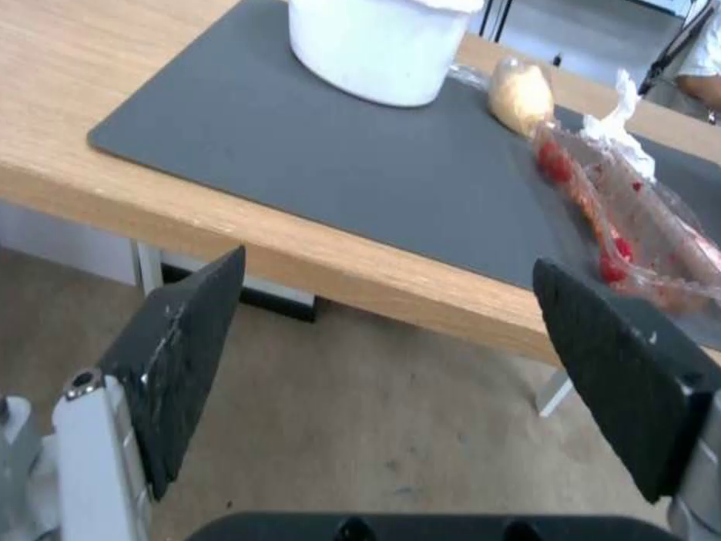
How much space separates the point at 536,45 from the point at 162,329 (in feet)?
10.750

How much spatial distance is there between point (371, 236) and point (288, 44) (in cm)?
27.6

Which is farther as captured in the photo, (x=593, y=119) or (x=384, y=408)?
(x=384, y=408)

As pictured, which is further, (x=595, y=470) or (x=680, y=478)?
(x=595, y=470)

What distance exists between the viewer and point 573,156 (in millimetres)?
427

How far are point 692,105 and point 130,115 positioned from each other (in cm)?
225.6

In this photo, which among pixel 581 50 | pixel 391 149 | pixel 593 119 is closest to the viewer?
pixel 391 149

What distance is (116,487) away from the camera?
0.201 ft

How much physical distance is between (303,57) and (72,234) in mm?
1024

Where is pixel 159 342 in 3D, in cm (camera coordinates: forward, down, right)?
(8.2, 1.2, -4.4)

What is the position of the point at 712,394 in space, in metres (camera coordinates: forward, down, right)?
(0.072, 0.018, 0.068)

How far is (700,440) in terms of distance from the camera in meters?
0.073

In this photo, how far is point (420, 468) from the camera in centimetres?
104.3

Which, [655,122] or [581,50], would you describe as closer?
[655,122]

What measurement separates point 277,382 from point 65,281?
2.215ft

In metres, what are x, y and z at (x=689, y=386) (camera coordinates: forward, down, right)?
(0.073, 0.017, 0.065)

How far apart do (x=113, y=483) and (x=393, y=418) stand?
43.56 inches

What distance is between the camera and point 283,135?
0.331 m

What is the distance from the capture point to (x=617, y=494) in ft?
3.806

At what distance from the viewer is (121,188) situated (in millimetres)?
251

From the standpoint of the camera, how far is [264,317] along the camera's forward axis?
122.4 centimetres

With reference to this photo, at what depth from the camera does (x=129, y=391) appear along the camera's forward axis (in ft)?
0.246

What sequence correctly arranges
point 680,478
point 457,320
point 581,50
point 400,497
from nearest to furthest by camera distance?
point 680,478, point 457,320, point 400,497, point 581,50
